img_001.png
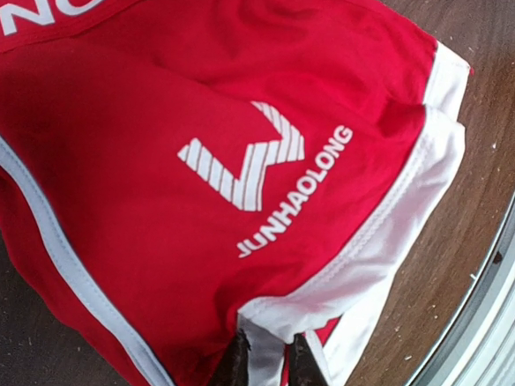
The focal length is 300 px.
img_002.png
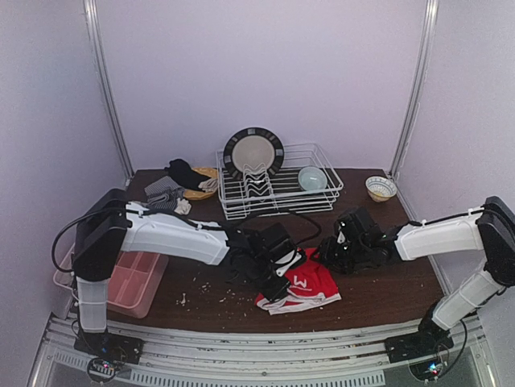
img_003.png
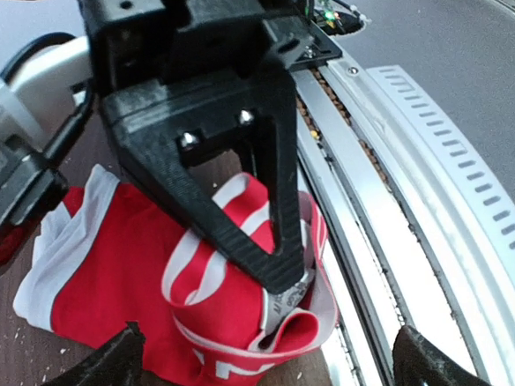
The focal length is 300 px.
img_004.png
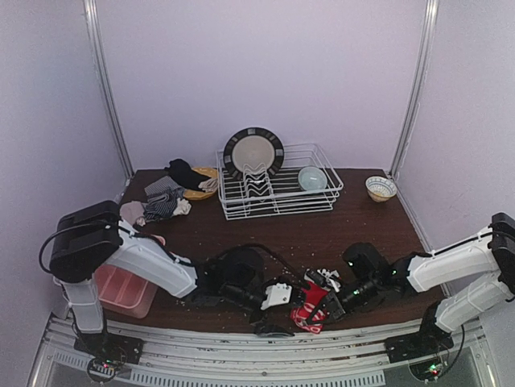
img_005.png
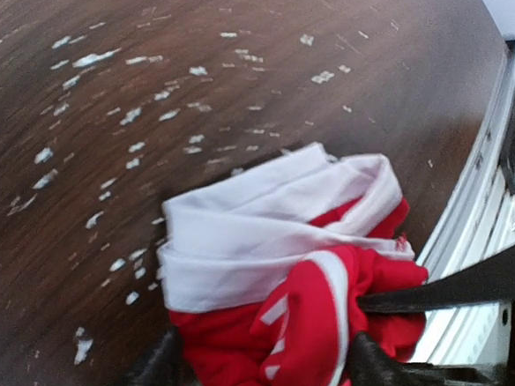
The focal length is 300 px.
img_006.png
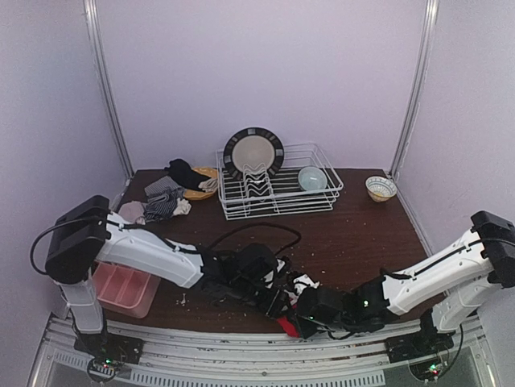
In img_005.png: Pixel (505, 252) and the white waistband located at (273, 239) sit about 8 centimetres from each other.
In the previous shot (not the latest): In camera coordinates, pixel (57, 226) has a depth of 9 centimetres.
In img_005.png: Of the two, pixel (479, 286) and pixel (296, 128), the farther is pixel (296, 128).
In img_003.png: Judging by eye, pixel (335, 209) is 18 centimetres from the camera.
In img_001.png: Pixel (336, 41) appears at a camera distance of 10 centimetres.
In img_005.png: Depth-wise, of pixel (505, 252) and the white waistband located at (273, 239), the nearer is pixel (505, 252).
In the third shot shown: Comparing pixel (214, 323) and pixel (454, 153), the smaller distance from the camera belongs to pixel (214, 323).
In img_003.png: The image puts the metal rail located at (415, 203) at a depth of 17 centimetres.
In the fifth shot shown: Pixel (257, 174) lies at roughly 12 centimetres from the camera.
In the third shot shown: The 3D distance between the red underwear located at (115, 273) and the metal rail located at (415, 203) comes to 19 centimetres.
